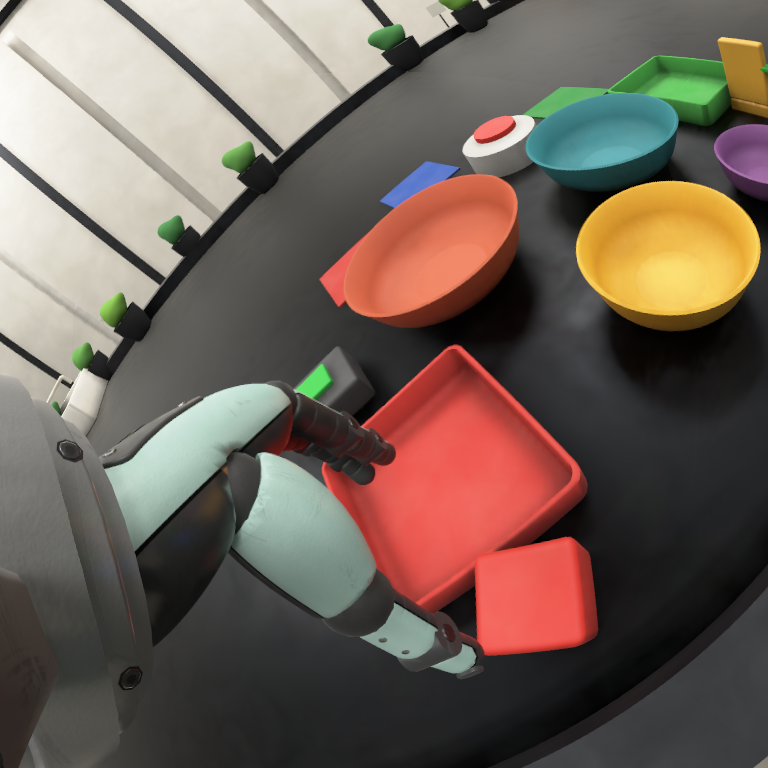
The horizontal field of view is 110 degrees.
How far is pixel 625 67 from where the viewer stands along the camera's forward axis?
0.39 meters

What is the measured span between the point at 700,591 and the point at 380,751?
20.8 centimetres

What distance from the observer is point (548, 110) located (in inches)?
16.98

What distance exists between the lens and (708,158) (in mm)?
239

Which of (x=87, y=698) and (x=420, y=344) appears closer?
(x=87, y=698)

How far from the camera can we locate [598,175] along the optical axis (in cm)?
25.9

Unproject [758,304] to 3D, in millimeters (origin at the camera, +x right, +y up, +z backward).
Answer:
(241, 51, -172)

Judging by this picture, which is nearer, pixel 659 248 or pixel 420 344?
pixel 659 248

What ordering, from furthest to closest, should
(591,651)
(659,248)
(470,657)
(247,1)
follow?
(247,1)
(659,248)
(591,651)
(470,657)

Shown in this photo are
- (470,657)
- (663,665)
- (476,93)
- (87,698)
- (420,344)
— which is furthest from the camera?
(476,93)

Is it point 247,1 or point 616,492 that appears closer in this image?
point 616,492

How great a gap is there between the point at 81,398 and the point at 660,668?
1.68m

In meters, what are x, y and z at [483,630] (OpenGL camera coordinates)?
(0.044, -0.109, -0.149)

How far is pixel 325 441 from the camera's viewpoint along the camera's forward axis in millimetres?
140

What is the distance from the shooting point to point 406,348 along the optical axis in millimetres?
357

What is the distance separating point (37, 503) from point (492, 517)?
0.23m

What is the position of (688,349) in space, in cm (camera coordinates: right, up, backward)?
(18.9, 2.1, -19.6)

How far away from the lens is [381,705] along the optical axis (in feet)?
0.64

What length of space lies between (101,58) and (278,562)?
3.39m

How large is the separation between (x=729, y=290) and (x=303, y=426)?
0.26 m

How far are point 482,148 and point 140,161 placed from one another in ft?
9.56

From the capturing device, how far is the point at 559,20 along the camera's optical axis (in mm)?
673

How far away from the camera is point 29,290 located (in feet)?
7.43
